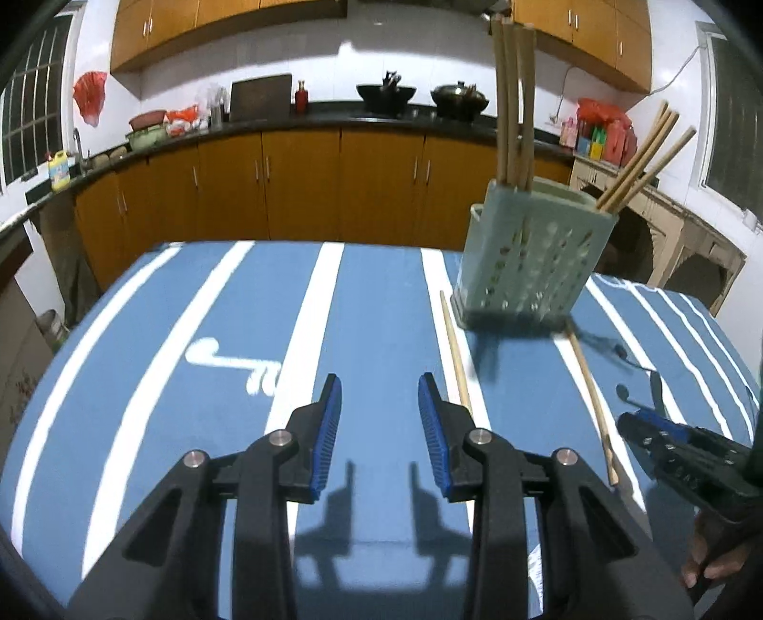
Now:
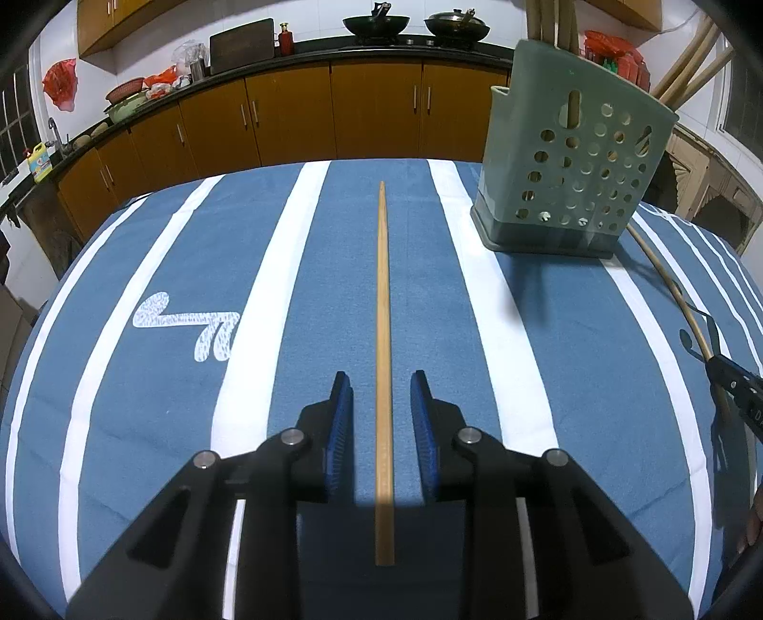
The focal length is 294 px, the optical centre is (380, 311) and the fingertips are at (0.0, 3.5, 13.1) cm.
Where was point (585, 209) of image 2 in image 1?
[536, 298]
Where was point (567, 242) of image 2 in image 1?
[522, 321]
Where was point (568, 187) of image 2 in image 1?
[521, 284]
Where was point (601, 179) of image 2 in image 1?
[547, 276]
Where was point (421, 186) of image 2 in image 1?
[414, 274]
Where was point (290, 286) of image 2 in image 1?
[318, 346]
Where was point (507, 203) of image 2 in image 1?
[474, 297]
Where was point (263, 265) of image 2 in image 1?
[296, 327]
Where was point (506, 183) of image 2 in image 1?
[474, 283]
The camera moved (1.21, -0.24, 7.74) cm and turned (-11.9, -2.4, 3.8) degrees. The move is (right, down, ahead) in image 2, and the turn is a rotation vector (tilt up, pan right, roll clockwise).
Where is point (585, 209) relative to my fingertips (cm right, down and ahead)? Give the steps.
Same point in image 1: (536, 298)
Lens distortion: too large to triangulate
Depth by eye ≈ 15.9 cm
Right of the camera ≈ 14.4 cm
Down from the camera ≈ -7.1 cm
Offset = (right, down, depth) - fingertips = (14.4, -7.1, 15.9) - (0.0, 3.5, 13.1) = (14.4, -10.6, 2.8) cm
If I closed now, would that point be between the fingertips? no
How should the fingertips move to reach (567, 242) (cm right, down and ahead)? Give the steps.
Same point in image 1: (522, 321)
Lens distortion: too large to triangulate
Depth by eye ≈ 18.4 cm
Right of the camera ≈ 14.0 cm
Down from the camera ≈ -5.2 cm
Offset = (right, down, depth) - fingertips = (14.0, -5.2, 18.4) - (0.0, 3.5, 13.1) = (14.0, -8.7, 5.3) cm
If I closed now, would that point be between the fingertips? no
